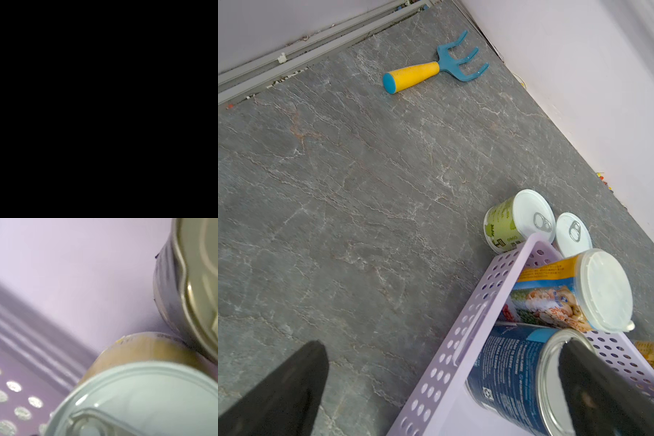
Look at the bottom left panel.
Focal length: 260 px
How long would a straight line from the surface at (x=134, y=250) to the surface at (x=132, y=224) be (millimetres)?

16 millimeters

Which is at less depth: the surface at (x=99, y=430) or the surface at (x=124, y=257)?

the surface at (x=99, y=430)

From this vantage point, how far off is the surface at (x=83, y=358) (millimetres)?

175 millimeters

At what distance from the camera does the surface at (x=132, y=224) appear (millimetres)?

167 millimeters

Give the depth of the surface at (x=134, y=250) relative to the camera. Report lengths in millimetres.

168 millimeters

